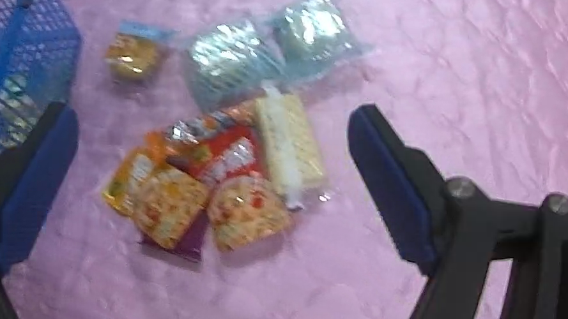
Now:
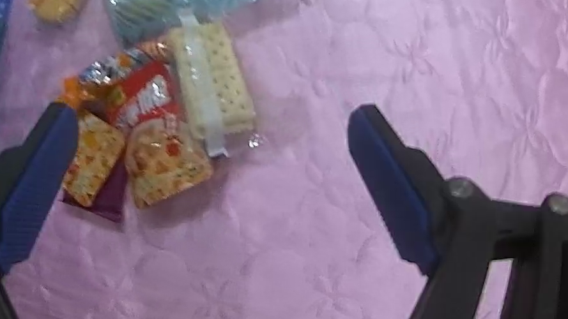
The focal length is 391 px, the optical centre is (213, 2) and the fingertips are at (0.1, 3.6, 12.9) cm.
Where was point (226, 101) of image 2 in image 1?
[303, 163]
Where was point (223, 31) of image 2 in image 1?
[300, 102]
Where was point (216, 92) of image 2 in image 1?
[295, 155]
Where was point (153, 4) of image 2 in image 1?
[236, 72]
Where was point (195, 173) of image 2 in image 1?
[275, 223]
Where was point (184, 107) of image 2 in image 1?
[267, 166]
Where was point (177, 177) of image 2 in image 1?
[259, 225]
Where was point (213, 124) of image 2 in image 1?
[293, 182]
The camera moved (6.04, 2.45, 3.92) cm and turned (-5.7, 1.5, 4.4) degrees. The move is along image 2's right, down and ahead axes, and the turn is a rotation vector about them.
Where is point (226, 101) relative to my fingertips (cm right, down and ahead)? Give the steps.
Match in image 1: (303, 163)
Lens distortion: too large to triangulate
Depth by eye ≈ 24.4 cm
Right of the camera = (x - centre x) × depth / focal length = (226 - 213) × 24.4 / 391 = 0.8 cm
Down from the camera = (y - centre y) × depth / focal length = (101 - 2) × 24.4 / 391 = 6.2 cm
Offset = (right, down, depth) - fingertips = (0.8, 6.2, 24.4) - (0.1, 3.6, 12.9) = (0.7, 2.6, 11.5) cm
Between the fingers? no
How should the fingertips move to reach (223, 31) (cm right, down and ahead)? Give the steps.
Match in image 1: (300, 102)
Lens distortion: small
With the camera's turn undone = (300, 102) rotated by (5.7, -1.5, -4.4) degrees = (294, 55)
Disparity in x = 294 - 223 = 71 px
Pixels from centre = 294 - 213 = 81 px
Depth = (focal length × move right - pixels from centre × move ahead) / disparity = (391 × 6.04 - 81 × 3.92) / 71 = (2361.64 - 317.52) / 71 = 2044.12 / 71 = 28.8 cm
Right of the camera = (x - centre x) × depth / focal length = (223 - 213) × 28.8 / 391 = 0.7 cm
Down from the camera = (y - centre y) × depth / focal length = (31 - 2) × 28.8 / 391 = 2.1 cm
Offset = (right, down, depth) - fingertips = (0.7, 2.1, 28.8) - (0.1, 3.6, 12.9) = (0.6, -1.5, 15.9) cm
Between the fingers? no
